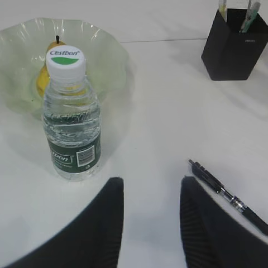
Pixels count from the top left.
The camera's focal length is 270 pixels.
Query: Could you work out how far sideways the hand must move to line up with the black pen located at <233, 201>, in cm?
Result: Right by 10.7cm.
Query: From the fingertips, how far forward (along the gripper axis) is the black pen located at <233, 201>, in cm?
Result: 19.5cm.
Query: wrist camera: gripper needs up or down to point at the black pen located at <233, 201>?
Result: Down.
